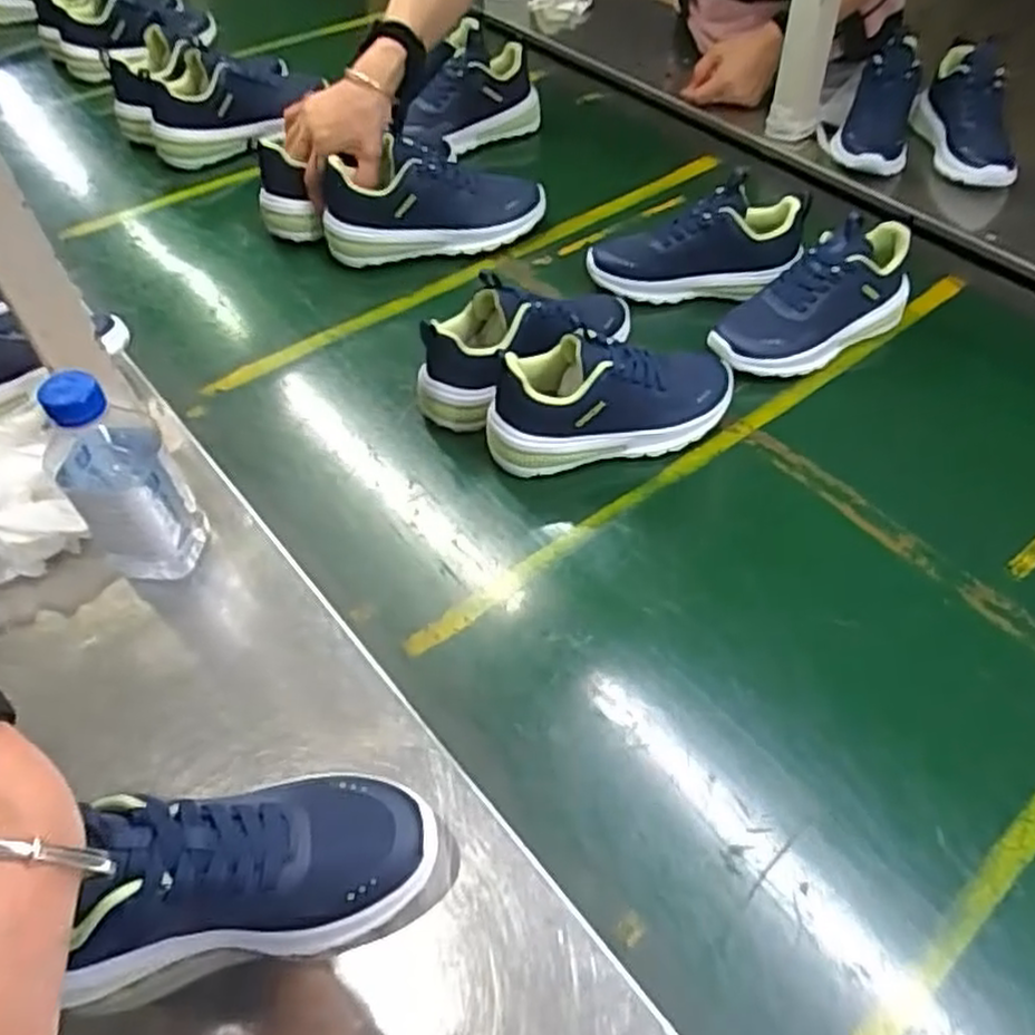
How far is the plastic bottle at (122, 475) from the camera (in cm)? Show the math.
Edges: (50, 373), (184, 579)
Physical size across the view: about 16.2 cm
Size in the image = sqrt((184 - 50)^2 + (579 - 373)^2) = 246 px
Focal length: about 810 px
Distance from the camera = focal length * physical size / size in the image = 810 * 16.2 / 246 = 53.3 cm
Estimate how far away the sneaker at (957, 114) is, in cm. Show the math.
Edges: (960, 40), (978, 189)
Physical size across the view: about 17.6 cm
Size in the image = sqrt((978 - 960)^2 + (189 - 40)^2) = 150 px
Distance from the camera = focal length * physical size / size in the image = 810 * 17.6 / 150 = 95.0 cm
